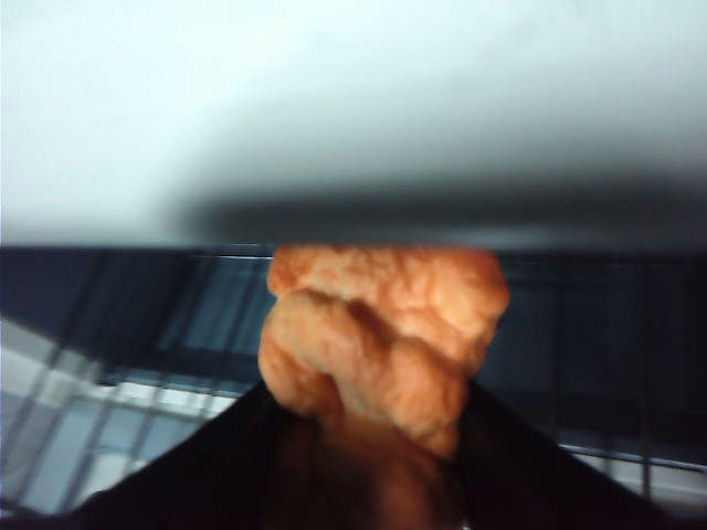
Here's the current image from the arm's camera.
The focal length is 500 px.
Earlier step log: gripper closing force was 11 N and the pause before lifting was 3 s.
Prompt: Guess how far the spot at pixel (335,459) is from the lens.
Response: Around 0.089 metres.

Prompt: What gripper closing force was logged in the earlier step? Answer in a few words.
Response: 11 N

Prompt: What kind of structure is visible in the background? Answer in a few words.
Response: A rack of thin wire bars

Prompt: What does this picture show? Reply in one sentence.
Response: A lumpy, orange-brown item that looks like fried or baked food is held between dark gripper jaws in front of thin wire bars, with a blurry pale surface across the top.

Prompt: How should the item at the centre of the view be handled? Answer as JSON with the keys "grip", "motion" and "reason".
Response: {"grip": "gentle but secure", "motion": "slow and smooth", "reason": "its lumpy, uneven surface could slip or crumble if squeezed hard"}

